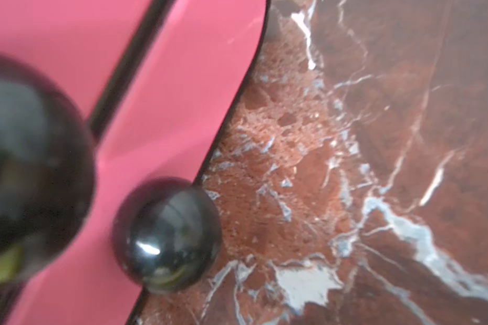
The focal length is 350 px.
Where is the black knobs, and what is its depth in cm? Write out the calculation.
Position in the image: (168, 233)
Endpoints: (128, 195), (205, 272)
Size in pixels = sqrt((205 - 128)^2 + (272 - 195)^2) = 109 px
True size ≈ 2.9 cm
Distance = focal length * true size / size in pixels = 350 * 2.9 / 109 = 9.3 cm
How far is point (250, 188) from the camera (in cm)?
13.5
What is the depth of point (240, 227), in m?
0.132
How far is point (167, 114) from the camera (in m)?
0.101
